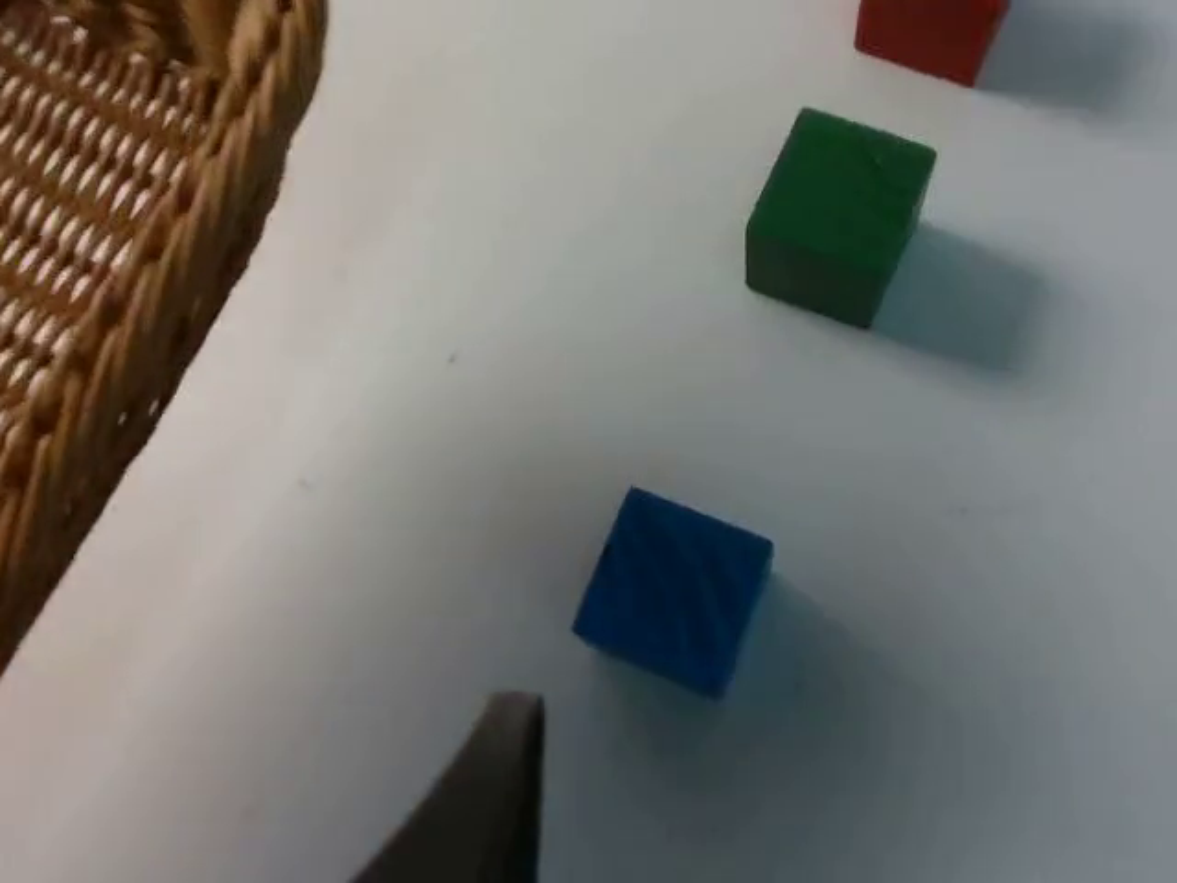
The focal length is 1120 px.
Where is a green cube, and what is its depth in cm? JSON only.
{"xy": [841, 216], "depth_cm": 38.9}
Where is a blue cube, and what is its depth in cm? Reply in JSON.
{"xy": [675, 589], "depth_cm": 35.3}
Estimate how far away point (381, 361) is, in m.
0.447
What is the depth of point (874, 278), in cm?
38.5
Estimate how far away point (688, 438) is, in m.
0.422
